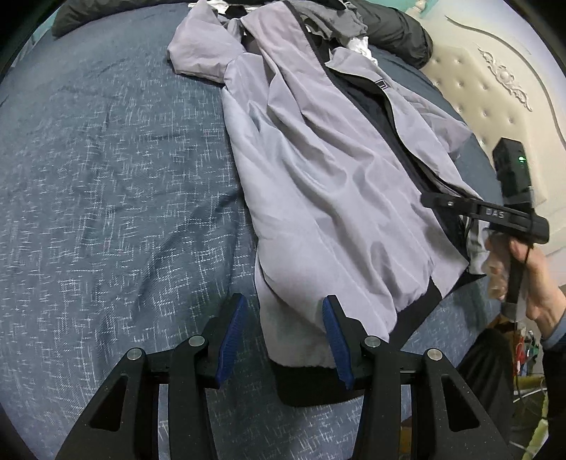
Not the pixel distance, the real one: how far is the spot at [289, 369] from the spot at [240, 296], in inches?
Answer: 2.9
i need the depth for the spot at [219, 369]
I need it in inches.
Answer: 2.6
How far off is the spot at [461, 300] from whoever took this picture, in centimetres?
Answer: 23.5
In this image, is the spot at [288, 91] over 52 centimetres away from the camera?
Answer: Nope
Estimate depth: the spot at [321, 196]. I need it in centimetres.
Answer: 17.2
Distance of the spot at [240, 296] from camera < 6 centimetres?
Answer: Nope
